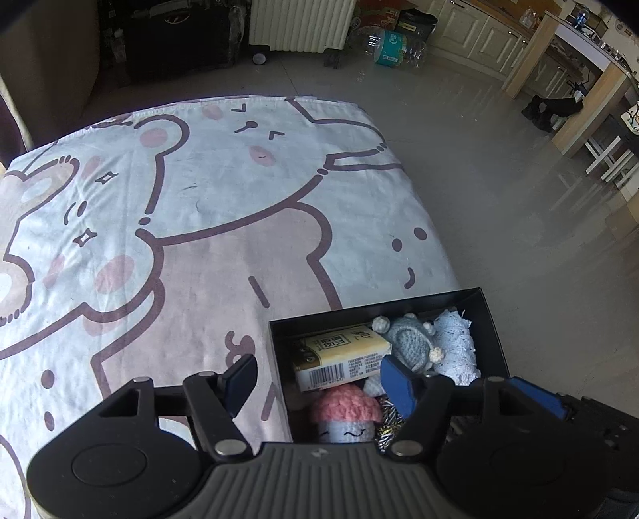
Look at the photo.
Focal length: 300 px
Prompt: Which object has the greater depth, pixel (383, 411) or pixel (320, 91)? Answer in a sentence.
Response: Pixel (320, 91) lies farther out.

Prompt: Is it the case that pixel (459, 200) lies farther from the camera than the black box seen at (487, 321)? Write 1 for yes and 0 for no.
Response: 1

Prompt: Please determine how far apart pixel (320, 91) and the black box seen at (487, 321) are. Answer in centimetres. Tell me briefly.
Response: Estimated: 87.6 cm.

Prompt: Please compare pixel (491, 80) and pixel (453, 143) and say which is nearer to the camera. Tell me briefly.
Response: Pixel (453, 143), by the look of it.

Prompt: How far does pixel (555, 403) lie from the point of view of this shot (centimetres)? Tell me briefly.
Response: Around 14.4 cm.

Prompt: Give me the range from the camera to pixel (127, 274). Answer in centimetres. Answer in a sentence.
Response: It's 26.5 cm away.

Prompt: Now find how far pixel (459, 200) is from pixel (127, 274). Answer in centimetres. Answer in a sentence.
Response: My estimate is 72.5 cm.

